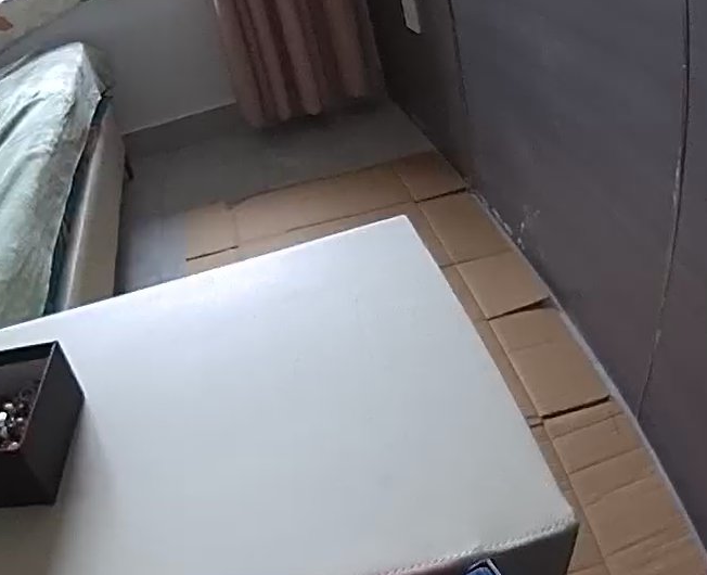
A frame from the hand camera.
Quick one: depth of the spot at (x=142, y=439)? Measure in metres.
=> 0.453 m
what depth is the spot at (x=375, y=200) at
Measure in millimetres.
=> 1569 mm
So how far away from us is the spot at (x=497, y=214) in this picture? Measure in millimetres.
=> 1406 mm
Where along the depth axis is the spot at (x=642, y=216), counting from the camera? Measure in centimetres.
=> 82.4 cm
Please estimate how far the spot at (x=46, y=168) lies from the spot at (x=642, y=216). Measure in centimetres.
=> 91.6 cm
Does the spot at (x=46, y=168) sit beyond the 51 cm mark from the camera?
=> Yes
